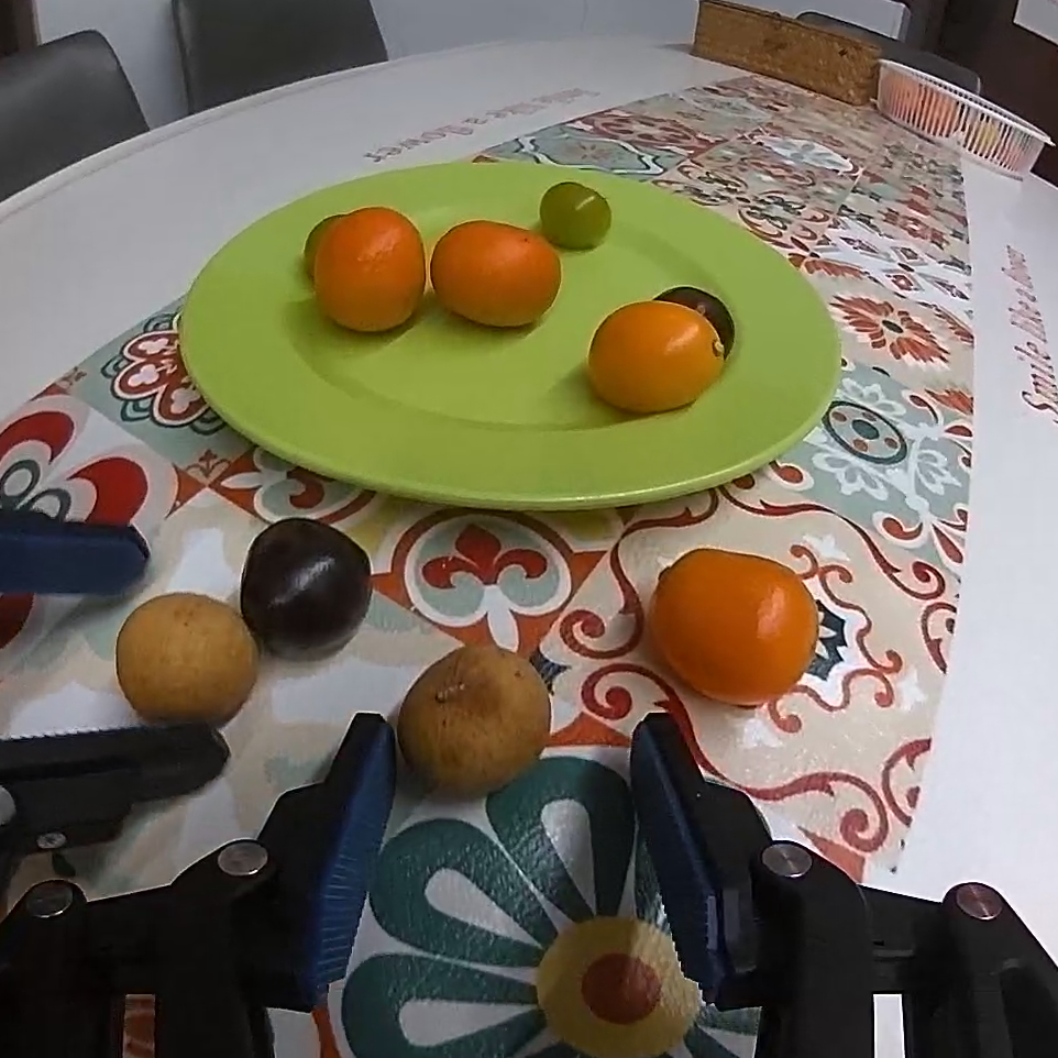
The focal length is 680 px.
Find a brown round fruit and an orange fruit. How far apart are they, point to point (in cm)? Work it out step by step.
Brown round fruit: pixel (476, 717), depth ≈ 10.9 cm
Orange fruit: pixel (733, 618), depth ≈ 12.4 cm
Difference in the image plane ≈ 5.0 cm
Depth difference = 12.4 − 10.9 = 1.5 cm
Straight-line distance = √(difference in the image plane² + depth difference²) = √(5.0² + 1.5²) = 5.2 cm
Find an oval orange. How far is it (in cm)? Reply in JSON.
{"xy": [500, 276], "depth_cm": 19.2}
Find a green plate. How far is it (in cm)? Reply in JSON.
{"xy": [433, 409], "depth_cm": 18.6}
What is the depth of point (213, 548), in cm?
15.9
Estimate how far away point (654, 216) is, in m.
0.261
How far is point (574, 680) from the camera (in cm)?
14.2
